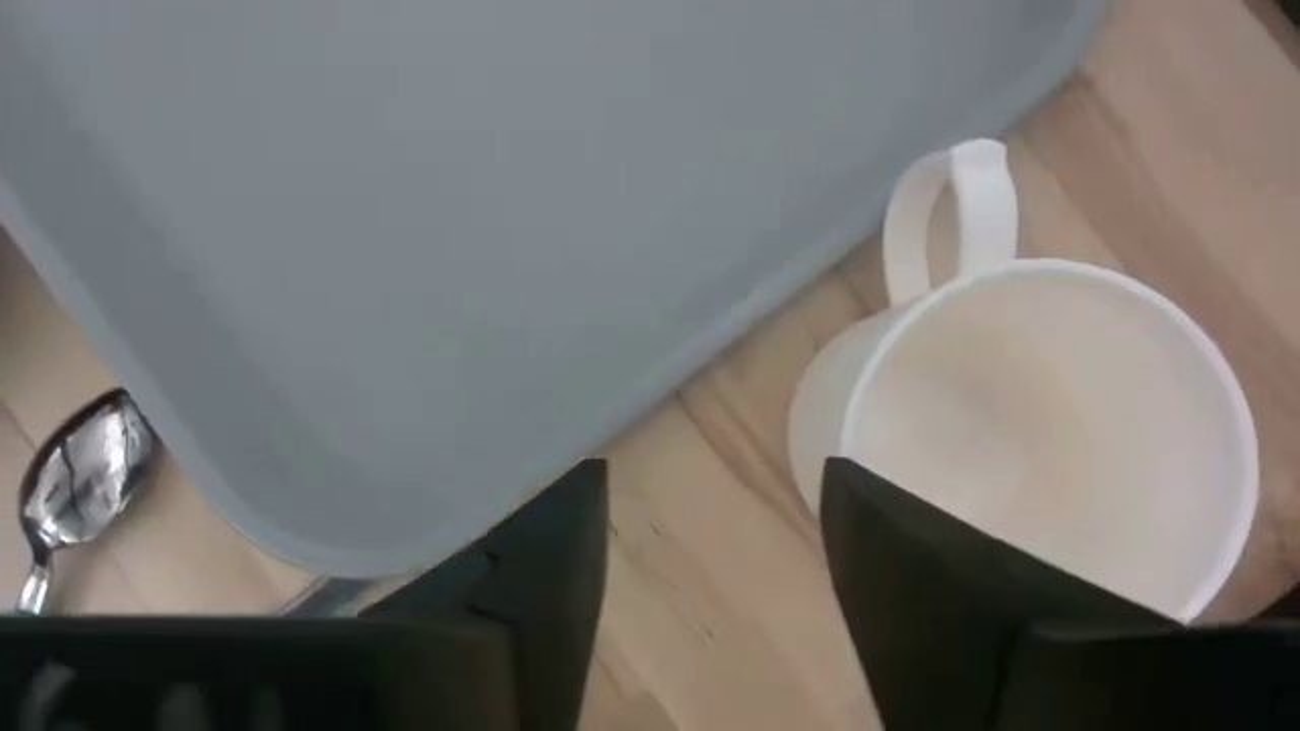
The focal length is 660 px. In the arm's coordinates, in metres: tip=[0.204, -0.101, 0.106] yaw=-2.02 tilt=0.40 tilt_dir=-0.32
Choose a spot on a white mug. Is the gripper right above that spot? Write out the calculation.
White mug: at (1036, 435)
Where the gripper would land: (702, 434)
Gap right in the image: about 0.115 m
Gap up in the image: about 0.000 m
Image right, in the arm's axes = (cos(yaw), sin(yaw)) = (cos(-2.02), sin(-2.02)) = (-0.434, -0.901)
Image up, in the arm's axes = (-sin(yaw), cos(yaw)) = (0.901, -0.434)
Move = gap right * image right + gap up * image up = 0.115 * (-0.434, -0.901) + 0.000 * (0.901, -0.434) = (-0.050, -0.104) m
New position = tip + move = (0.204, -0.101) + (-0.050, -0.104) = (0.154, -0.205) m
Length of the move = sqrt((-0.050)^2 + (-0.104)^2) = 0.115 m
Lined up (within 0.02 m)? 0.115 >= 0.02, so no
